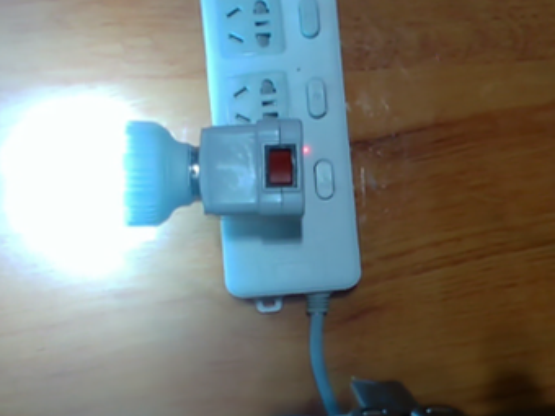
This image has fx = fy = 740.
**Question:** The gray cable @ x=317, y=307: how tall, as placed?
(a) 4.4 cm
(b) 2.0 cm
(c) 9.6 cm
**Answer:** (b)

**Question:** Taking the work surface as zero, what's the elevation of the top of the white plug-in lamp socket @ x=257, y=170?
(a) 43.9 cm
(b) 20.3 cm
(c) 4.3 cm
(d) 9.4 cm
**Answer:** (d)

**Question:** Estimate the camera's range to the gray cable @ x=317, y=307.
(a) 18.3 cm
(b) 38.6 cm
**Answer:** (b)

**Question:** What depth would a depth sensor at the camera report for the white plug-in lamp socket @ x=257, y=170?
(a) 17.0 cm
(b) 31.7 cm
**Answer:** (b)

